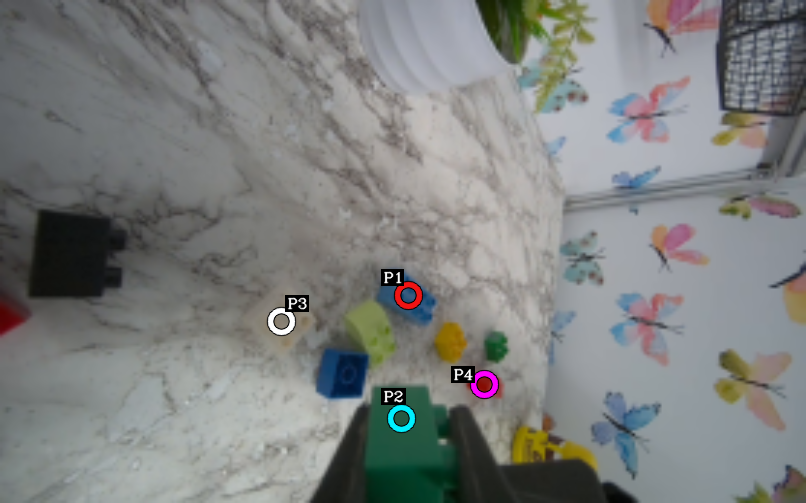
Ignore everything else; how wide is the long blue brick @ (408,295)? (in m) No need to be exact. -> 0.04
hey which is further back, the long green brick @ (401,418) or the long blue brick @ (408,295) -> long blue brick
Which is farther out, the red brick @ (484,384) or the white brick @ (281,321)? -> red brick
